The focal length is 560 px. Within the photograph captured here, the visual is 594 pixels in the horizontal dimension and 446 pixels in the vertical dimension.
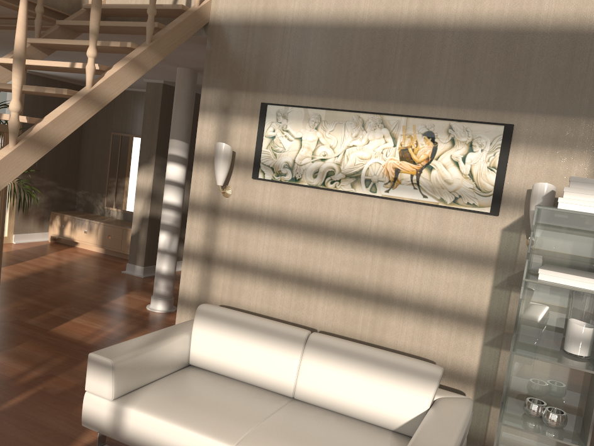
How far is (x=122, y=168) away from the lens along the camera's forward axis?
838 centimetres

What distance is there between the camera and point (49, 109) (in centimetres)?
809

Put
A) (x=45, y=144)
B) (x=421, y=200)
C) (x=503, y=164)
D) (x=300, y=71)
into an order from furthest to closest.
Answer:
1. (x=300, y=71)
2. (x=421, y=200)
3. (x=503, y=164)
4. (x=45, y=144)

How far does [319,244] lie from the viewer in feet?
11.3

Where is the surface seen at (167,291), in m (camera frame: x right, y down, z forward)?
(-1.29, 0.68, 5.60)

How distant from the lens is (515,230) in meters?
2.96

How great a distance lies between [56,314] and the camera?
511cm

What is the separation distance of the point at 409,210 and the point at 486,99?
728mm

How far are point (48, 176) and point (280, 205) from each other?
5938mm

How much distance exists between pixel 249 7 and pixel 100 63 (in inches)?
113

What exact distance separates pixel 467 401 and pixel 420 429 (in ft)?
1.65

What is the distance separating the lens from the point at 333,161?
11.1ft

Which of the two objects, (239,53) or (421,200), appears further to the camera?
(239,53)

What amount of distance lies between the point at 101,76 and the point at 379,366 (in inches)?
83.9

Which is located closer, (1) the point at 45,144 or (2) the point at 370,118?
(1) the point at 45,144

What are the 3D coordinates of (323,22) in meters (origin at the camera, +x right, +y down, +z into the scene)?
(0.16, -1.21, 3.37)

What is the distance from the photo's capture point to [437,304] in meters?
3.15

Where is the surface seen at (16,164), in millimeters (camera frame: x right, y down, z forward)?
(-1301, -273, 2595)

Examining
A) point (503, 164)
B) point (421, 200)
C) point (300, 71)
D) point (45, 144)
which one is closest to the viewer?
point (45, 144)

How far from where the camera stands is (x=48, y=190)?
831 cm

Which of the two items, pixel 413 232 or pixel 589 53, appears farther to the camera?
pixel 413 232

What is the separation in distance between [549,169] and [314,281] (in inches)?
58.5

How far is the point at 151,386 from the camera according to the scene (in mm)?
2934
